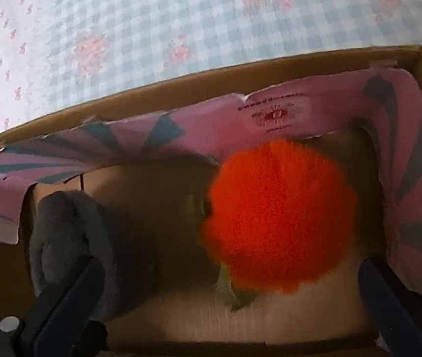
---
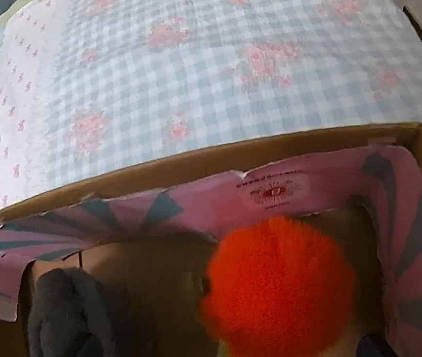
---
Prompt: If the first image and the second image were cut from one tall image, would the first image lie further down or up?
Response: down

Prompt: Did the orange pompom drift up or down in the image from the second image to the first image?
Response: up

